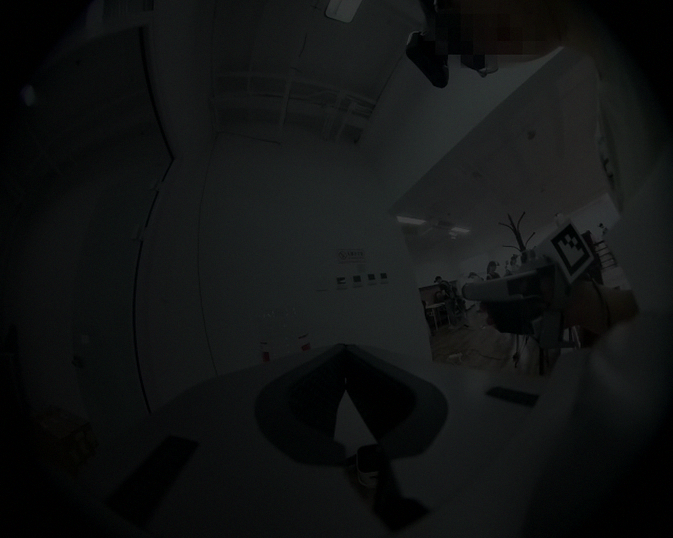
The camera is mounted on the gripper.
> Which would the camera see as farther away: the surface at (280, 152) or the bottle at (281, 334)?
the surface at (280, 152)
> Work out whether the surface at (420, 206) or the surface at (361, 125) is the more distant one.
the surface at (420, 206)
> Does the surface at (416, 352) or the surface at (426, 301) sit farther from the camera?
the surface at (426, 301)
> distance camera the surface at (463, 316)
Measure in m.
approx. 3.99 metres
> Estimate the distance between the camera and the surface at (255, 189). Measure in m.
approx. 1.12 metres
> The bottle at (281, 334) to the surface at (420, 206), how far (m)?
approx. 4.26 metres
